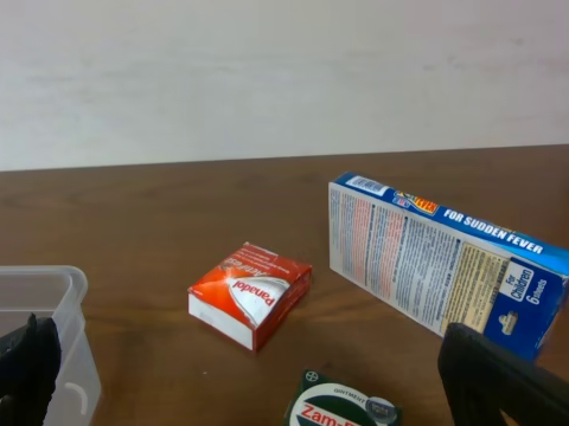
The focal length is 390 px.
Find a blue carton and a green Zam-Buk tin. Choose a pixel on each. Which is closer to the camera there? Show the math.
Blue carton: at (447, 263), depth ~ 26.6 cm
Green Zam-Buk tin: at (340, 406), depth ~ 22.6 cm
Comparison: 22.6 < 26.6
Answer: green Zam-Buk tin
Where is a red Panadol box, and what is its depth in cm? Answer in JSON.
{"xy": [251, 294], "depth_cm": 30.0}
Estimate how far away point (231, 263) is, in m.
0.34
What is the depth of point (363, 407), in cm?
22.4
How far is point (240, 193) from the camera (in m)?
0.52
